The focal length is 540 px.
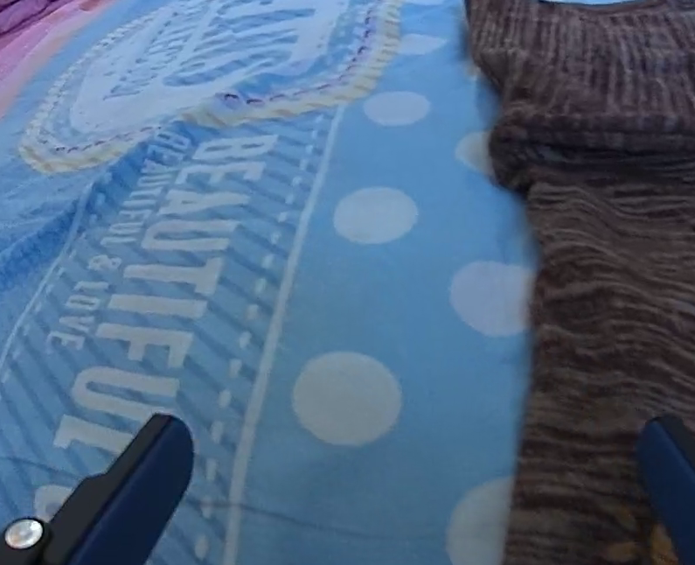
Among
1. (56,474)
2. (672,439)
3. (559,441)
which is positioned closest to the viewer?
(672,439)

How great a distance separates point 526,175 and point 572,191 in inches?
0.72

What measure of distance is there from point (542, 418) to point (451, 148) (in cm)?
12.4

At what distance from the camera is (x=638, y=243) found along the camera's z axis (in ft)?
0.494

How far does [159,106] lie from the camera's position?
309 mm

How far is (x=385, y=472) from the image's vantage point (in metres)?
0.129

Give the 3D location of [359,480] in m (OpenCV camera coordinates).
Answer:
(0.002, 0.050, 0.129)

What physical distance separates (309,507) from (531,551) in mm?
55

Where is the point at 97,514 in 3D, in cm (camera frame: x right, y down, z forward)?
(-4.2, 3.8, 7.6)

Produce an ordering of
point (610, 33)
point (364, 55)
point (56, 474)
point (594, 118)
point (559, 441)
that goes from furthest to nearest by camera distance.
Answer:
point (364, 55), point (610, 33), point (594, 118), point (56, 474), point (559, 441)

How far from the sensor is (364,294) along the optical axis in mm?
170

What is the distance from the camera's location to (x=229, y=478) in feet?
0.451

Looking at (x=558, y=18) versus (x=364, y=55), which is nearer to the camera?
(x=558, y=18)

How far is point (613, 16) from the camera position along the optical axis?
0.263m

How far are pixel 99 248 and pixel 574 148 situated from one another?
20.1 cm

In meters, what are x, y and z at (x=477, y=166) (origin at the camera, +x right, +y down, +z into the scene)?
(0.050, -0.045, 0.198)

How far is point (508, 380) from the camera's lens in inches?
5.41

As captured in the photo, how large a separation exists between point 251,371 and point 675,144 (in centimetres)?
16.9

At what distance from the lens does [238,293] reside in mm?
183

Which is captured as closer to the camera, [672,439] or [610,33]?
[672,439]

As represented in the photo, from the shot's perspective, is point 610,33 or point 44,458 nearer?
point 44,458

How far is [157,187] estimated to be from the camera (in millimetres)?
242

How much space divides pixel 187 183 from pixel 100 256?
0.052 metres
